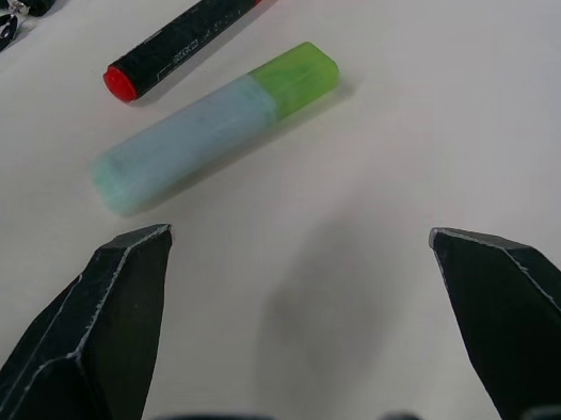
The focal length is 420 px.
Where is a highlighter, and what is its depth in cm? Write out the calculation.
Pixel: (214, 127)
Endpoints: (100, 192), (330, 58)
Span in pixels = √((330 − 100)² + (192 − 58)²) = 266 px
Actual span ≈ 11.9 cm
Distance from the camera = focal length × actual span ÷ span in pixels = 420 × 11.9 ÷ 266 = 18.8 cm
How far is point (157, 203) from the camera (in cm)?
17.6
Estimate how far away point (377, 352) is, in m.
0.135
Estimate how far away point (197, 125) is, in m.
0.183
